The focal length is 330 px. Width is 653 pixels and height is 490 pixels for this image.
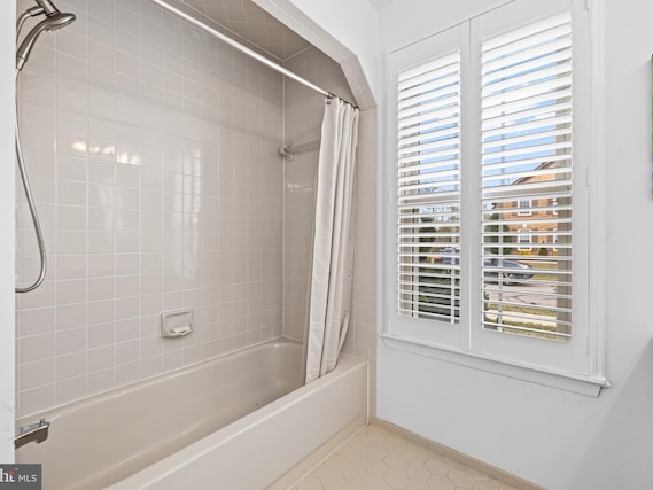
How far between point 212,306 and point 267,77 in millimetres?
1634

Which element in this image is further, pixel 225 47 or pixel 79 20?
pixel 225 47

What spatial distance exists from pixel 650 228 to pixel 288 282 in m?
1.98

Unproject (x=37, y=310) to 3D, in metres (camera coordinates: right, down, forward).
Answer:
(-1.24, 0.28, 1.41)

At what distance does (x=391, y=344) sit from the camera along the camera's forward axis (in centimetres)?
191

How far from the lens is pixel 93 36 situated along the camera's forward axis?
5.06ft

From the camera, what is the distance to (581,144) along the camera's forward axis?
51.7 inches

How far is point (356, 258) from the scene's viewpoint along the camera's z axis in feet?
6.73

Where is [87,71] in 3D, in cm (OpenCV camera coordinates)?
(-111, -81, 153)

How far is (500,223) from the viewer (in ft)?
4.88

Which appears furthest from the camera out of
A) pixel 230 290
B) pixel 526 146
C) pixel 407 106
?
pixel 230 290

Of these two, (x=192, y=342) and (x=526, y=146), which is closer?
(x=526, y=146)

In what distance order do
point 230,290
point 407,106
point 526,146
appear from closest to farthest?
point 526,146 → point 407,106 → point 230,290

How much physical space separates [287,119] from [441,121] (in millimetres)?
1201

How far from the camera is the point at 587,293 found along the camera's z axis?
130 centimetres

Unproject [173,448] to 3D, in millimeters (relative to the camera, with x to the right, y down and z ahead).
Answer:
(-813, 1083, 1751)

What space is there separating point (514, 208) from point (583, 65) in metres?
0.60

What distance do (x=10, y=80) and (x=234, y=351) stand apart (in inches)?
72.5

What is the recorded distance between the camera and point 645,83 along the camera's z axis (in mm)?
1203

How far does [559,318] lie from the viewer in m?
1.38

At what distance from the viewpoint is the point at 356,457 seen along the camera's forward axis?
1.70 m

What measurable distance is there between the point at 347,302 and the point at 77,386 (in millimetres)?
1416

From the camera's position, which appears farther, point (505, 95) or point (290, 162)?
point (290, 162)
